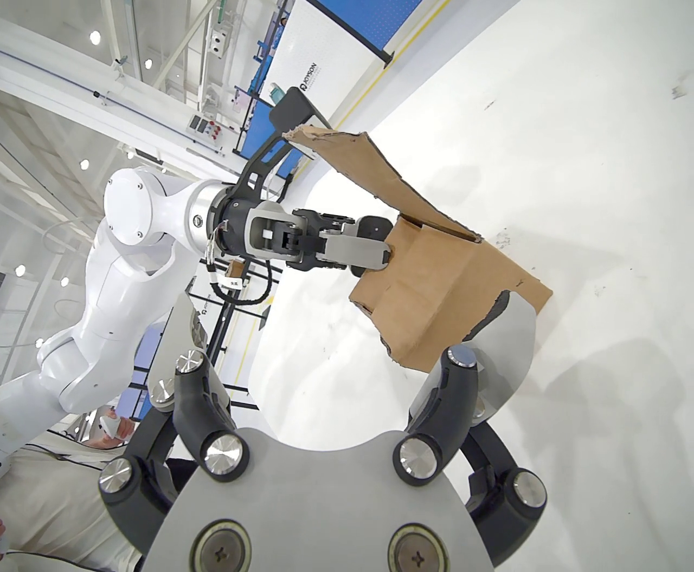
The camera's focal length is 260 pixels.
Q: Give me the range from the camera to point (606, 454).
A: 0.12 meters, roughly.
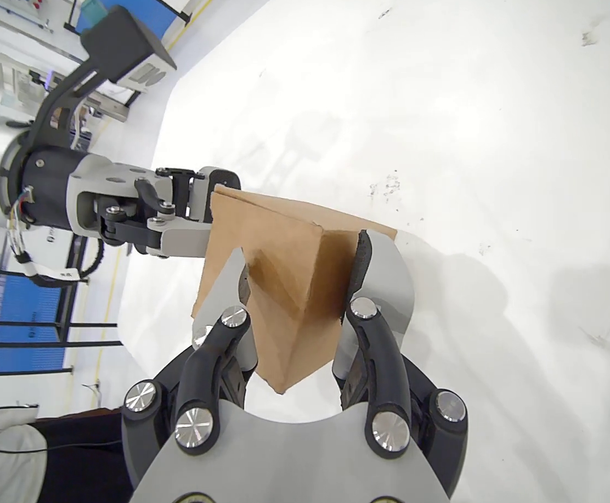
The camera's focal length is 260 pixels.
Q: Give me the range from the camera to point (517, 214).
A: 0.14 meters, roughly.
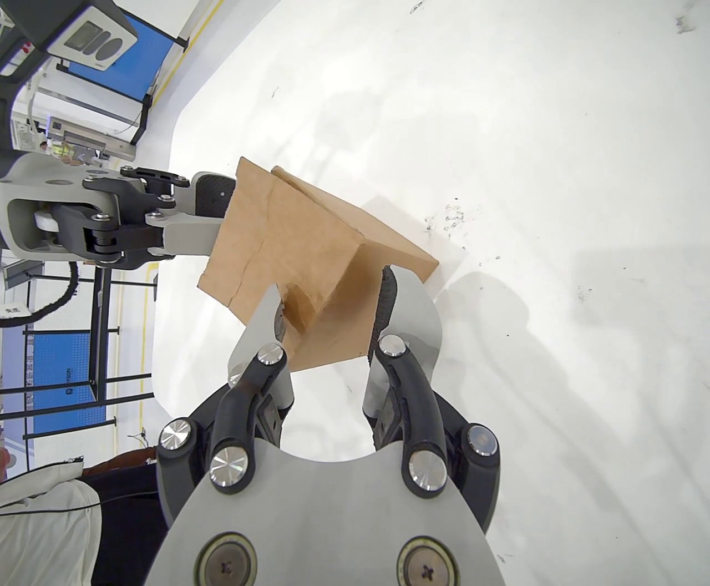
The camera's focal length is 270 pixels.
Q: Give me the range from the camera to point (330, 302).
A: 0.12 meters, roughly.
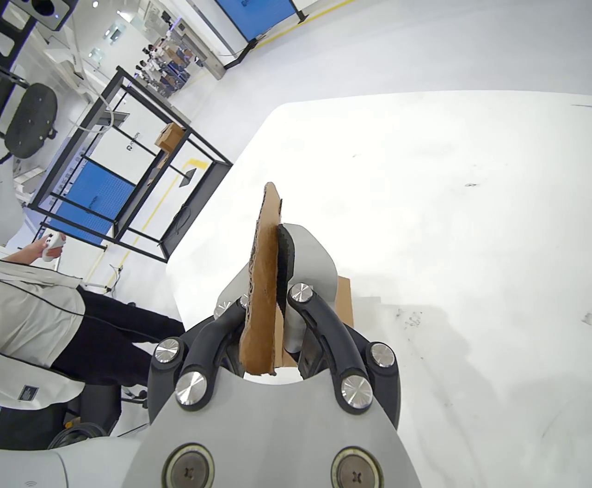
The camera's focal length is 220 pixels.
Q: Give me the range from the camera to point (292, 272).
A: 0.10 meters, roughly.
